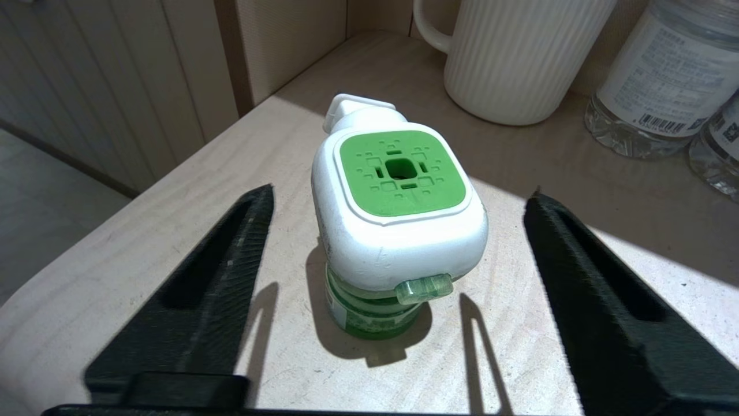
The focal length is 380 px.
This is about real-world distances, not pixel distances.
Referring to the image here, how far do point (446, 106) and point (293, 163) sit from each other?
126 millimetres

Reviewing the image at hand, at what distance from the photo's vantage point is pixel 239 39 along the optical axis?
223 mm

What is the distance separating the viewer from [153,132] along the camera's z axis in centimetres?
78.3

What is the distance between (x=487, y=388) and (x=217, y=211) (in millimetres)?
154

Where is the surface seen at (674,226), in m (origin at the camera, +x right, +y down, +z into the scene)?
(0.180, 0.007, 0.222)

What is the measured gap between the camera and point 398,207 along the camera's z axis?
0.10 m

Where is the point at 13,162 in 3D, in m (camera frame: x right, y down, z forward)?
(-1.132, -0.165, 1.177)

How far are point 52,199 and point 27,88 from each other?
0.35 meters

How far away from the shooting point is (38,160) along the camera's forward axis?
46.81 inches

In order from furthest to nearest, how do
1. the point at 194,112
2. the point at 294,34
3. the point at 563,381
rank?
the point at 194,112 > the point at 294,34 > the point at 563,381

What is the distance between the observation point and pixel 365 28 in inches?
13.59

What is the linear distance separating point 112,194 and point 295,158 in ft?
3.83

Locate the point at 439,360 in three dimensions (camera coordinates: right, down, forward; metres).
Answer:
(0.029, 0.062, 0.160)

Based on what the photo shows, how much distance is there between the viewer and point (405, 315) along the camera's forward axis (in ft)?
0.47

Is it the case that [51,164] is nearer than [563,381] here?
No

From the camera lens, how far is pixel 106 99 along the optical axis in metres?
0.77

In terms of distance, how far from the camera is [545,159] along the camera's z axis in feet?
0.82

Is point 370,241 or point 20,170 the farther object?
point 20,170

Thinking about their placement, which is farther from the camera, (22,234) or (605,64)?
(22,234)

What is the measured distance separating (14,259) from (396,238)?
1.30m

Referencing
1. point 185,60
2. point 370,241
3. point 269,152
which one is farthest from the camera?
point 185,60

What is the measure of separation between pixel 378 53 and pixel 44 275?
0.27 m

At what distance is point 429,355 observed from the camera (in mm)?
161
